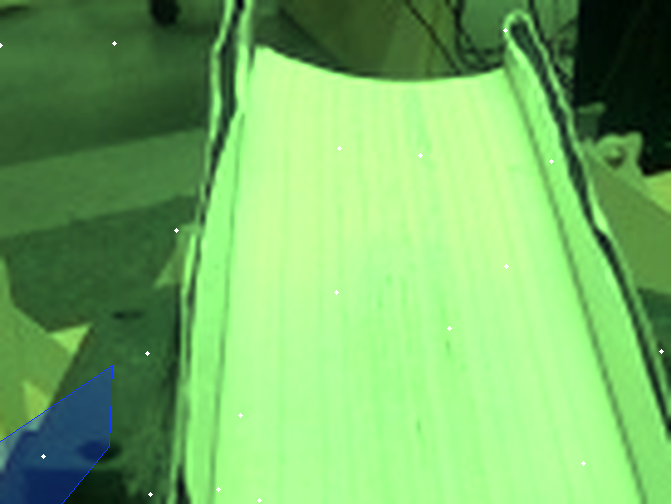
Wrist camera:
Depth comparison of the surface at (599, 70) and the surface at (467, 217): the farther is the surface at (599, 70).
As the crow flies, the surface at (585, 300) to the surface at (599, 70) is 64.6 inches.
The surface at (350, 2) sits 75.5 inches from the camera.
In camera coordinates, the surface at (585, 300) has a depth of 4.1 inches.
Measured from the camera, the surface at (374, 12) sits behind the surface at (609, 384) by 69.1 inches.
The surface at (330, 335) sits 3.9 inches from the camera.
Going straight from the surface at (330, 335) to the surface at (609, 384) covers 1.0 inches.
